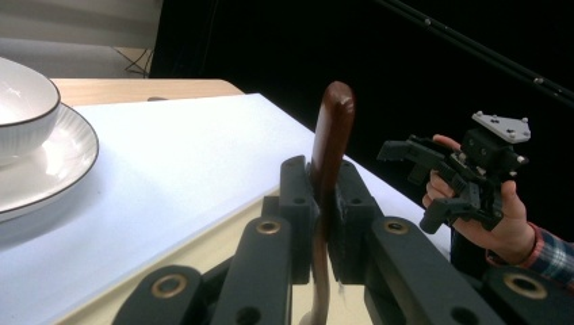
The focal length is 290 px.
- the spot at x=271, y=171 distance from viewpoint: 443 mm
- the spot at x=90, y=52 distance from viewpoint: 1681 mm
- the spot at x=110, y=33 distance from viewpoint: 1520 mm
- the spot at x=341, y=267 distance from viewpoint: 81 mm
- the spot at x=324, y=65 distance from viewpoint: 1347 mm
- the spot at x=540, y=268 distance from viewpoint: 368 mm
